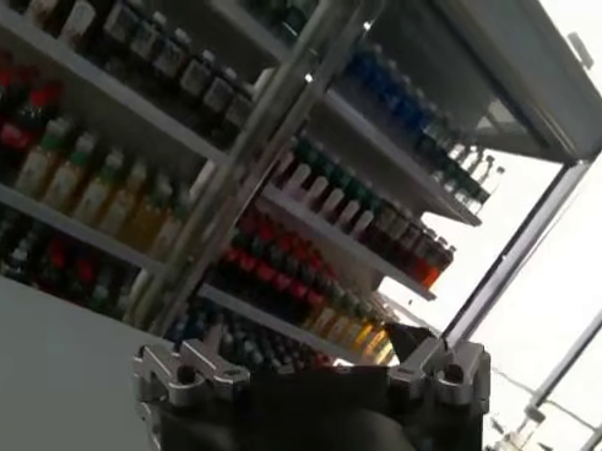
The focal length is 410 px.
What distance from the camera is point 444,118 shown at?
146.0 cm

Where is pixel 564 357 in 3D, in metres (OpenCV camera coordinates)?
(1.968, 0.986, 3.081)

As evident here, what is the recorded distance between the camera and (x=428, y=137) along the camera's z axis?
1449mm

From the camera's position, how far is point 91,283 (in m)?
1.102

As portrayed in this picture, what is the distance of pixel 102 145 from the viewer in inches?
43.00

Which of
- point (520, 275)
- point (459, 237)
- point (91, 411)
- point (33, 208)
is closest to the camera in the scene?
point (91, 411)

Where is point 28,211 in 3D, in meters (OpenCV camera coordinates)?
(-0.674, -0.035, 0.963)

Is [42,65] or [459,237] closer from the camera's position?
[42,65]

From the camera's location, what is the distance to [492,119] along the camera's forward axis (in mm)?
1702

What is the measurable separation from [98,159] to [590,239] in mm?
3035

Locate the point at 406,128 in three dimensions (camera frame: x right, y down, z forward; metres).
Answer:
(0.364, -0.337, 1.426)

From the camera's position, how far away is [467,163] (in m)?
1.552

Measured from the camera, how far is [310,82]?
3.401ft

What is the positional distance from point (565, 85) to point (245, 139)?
3.349 feet

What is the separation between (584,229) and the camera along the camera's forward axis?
2745 millimetres

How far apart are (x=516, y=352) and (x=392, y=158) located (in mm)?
2308

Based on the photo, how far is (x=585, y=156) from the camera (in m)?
1.430

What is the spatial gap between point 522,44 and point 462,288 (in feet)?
4.754

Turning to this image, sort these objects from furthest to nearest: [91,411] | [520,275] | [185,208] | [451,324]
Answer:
[520,275], [451,324], [185,208], [91,411]

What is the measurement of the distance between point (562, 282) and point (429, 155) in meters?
2.003

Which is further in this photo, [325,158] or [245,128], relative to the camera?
[325,158]

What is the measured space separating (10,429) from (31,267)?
836mm

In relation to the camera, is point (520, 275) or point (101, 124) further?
point (520, 275)
